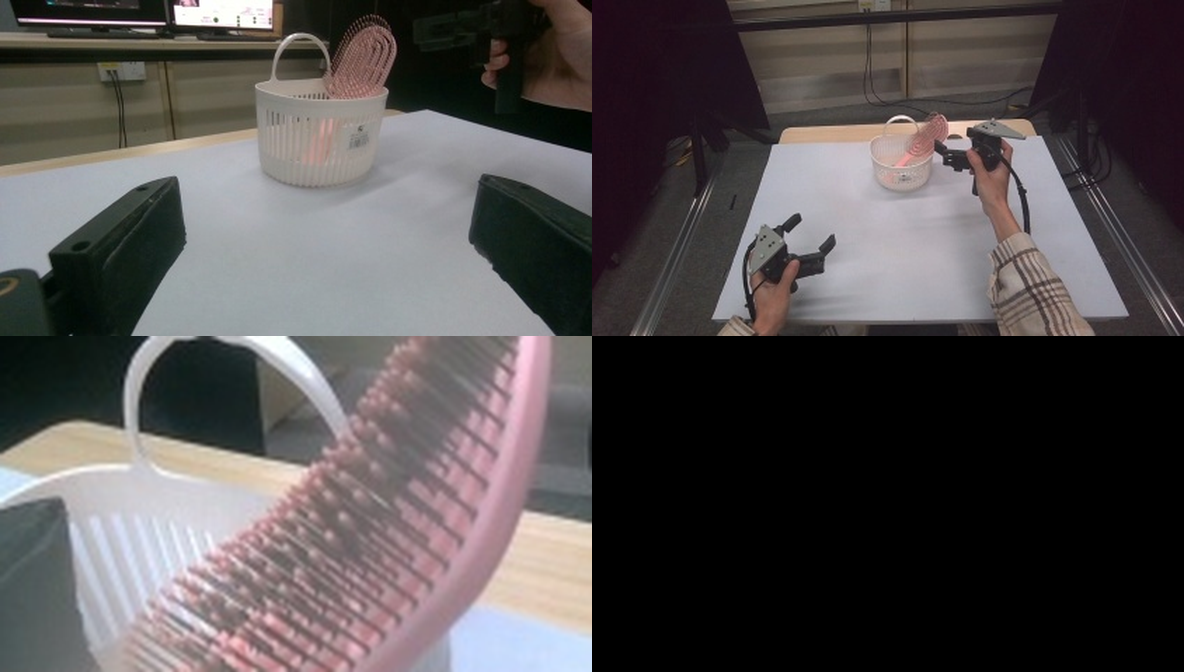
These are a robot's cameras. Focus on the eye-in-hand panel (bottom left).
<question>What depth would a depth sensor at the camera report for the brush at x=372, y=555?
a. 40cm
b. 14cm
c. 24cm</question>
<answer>b</answer>
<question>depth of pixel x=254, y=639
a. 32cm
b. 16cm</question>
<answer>b</answer>
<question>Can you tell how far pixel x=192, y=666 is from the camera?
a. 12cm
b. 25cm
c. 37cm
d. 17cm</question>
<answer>d</answer>
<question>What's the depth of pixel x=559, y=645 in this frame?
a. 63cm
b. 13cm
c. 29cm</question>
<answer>c</answer>
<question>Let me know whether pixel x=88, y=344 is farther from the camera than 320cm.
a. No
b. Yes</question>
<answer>a</answer>
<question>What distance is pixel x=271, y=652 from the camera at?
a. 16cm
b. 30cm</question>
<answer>a</answer>
